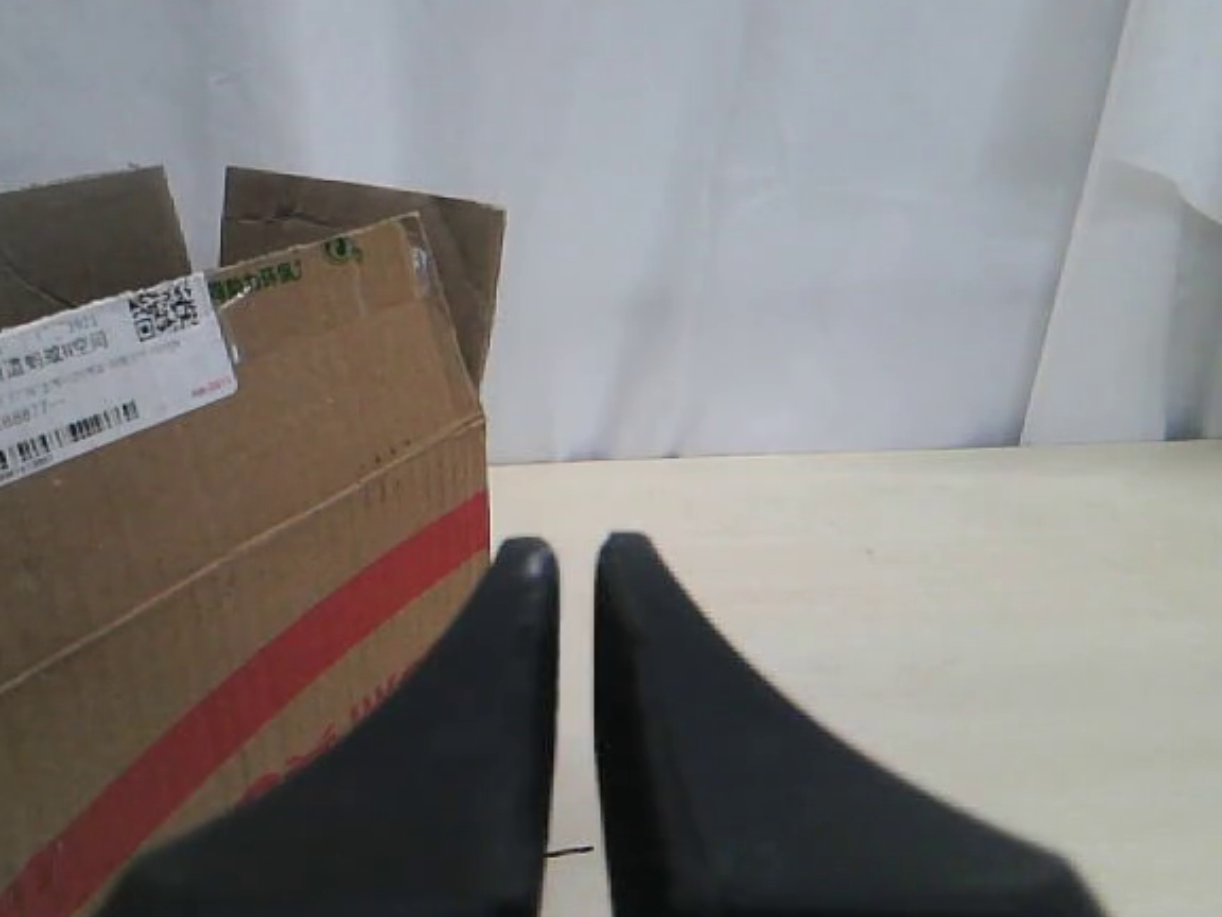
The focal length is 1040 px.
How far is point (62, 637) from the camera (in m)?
0.223
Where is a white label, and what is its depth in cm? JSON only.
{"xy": [35, 402], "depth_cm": 21.8}
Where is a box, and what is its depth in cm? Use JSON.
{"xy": [185, 606], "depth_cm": 25.1}
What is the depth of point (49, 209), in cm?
36.0
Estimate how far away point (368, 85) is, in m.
0.615
